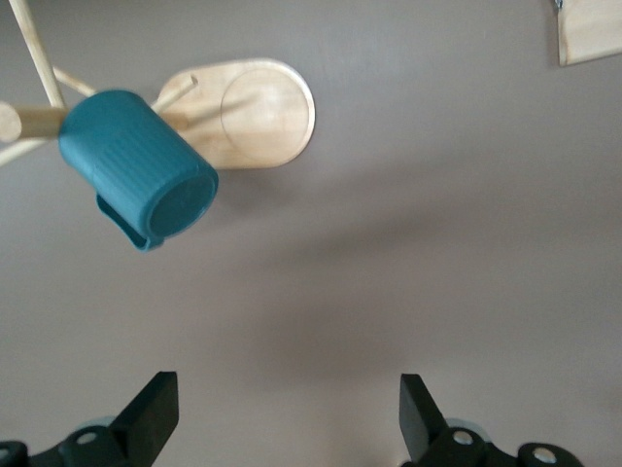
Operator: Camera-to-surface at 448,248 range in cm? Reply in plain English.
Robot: The camera is 54.7 cm from the surface at 448,248.
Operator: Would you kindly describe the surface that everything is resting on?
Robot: It is a plain, smooth grey surface with soft shadows and reflections on it.
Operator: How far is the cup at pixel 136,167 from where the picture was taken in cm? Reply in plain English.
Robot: Its depth is about 26.4 cm.
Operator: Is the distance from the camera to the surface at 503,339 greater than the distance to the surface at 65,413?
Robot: no
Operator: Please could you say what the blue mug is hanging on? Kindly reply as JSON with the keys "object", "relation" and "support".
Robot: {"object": "blue mug", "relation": "on", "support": "wooden rack"}
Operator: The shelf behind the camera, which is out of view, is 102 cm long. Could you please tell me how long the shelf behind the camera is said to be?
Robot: 102 cm
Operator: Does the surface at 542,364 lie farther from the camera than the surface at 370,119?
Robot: yes
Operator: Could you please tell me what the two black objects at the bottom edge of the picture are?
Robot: The gripper's fingers
